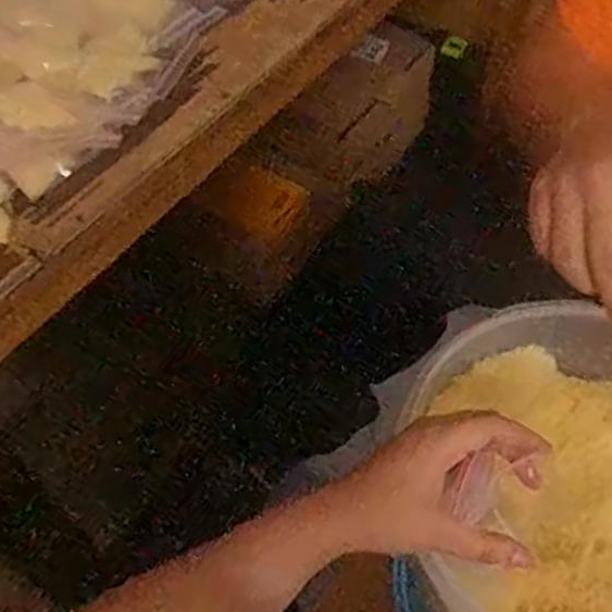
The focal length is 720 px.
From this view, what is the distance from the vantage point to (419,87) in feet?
3.78

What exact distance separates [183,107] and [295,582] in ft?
1.17

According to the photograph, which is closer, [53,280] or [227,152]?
[53,280]

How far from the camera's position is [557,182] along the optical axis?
1.441ft

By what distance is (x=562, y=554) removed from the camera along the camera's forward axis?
0.57 meters

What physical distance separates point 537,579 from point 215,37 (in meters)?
0.51

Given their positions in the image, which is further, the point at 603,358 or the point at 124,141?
the point at 603,358

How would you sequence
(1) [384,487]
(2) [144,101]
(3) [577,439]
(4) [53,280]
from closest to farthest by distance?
(1) [384,487] < (4) [53,280] < (2) [144,101] < (3) [577,439]

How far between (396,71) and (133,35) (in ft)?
2.10

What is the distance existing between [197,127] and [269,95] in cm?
7.8

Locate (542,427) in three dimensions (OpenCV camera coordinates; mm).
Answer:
(200, 101, 618)

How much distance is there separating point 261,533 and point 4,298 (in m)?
0.22

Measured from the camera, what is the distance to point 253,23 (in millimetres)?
622

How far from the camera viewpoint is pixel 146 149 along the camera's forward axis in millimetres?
536

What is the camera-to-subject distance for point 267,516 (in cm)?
44.7

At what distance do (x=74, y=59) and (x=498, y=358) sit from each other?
0.42m

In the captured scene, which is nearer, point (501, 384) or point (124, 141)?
point (124, 141)

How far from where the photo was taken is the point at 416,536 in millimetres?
421

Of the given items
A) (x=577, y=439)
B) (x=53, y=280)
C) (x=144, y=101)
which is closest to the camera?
(x=53, y=280)

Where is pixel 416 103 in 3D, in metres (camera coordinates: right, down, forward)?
(0.182, -0.333, 1.165)

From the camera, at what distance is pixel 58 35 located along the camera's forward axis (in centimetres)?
60.2

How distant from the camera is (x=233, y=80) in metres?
0.58

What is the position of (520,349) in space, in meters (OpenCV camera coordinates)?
(0.173, 0.034, 0.588)
